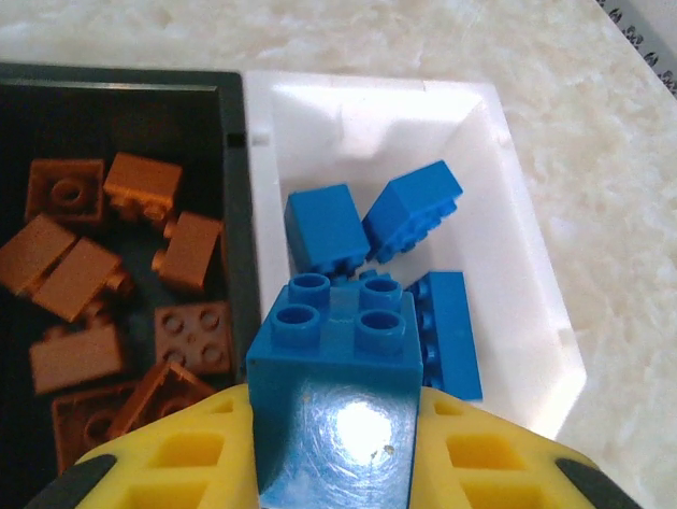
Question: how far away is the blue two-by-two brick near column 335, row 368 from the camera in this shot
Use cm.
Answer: Approx. 7.3 cm

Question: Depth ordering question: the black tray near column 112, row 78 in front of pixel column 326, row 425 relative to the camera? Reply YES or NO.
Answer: NO

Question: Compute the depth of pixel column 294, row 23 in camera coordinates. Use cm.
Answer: Approx. 29.9 cm

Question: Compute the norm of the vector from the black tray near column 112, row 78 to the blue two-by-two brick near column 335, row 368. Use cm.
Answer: Approx. 15.5 cm

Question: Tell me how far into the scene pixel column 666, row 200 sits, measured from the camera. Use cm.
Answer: Approx. 31.6 cm

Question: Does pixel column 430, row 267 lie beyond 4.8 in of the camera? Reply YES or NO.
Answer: YES

